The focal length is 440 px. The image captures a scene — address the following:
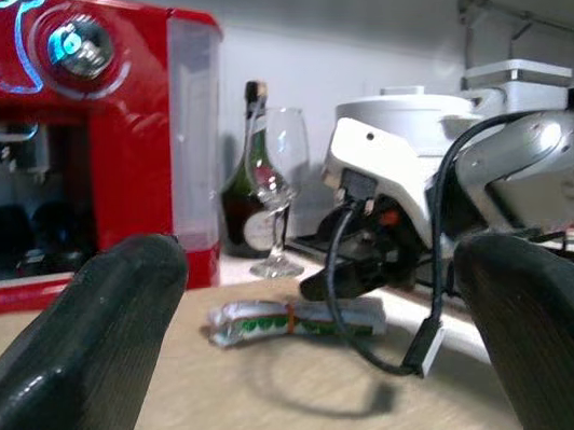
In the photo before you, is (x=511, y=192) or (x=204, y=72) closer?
(x=511, y=192)

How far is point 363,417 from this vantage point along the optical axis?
244mm

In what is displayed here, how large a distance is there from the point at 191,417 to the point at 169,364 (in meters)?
0.063

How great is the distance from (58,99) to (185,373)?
9.23 inches

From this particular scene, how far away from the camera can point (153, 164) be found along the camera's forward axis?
0.390 m

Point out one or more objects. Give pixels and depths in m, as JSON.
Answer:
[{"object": "wine bottle", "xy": [248, 185], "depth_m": 0.576}]

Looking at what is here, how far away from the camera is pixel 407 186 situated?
0.879ft

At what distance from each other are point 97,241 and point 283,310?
17.7 centimetres

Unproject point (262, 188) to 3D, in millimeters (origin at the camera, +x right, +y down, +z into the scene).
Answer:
(-28, -32, 530)

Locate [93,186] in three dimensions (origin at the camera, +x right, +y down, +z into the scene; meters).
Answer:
(-0.167, -0.024, 0.376)

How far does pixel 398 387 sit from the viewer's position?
0.273m

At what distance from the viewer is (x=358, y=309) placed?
343 millimetres

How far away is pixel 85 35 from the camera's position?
1.107 ft

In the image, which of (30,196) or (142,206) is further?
(30,196)

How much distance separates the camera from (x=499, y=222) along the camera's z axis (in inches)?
10.45

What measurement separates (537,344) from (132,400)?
0.068m

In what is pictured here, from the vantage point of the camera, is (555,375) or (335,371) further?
(335,371)

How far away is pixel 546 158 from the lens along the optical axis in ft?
0.767
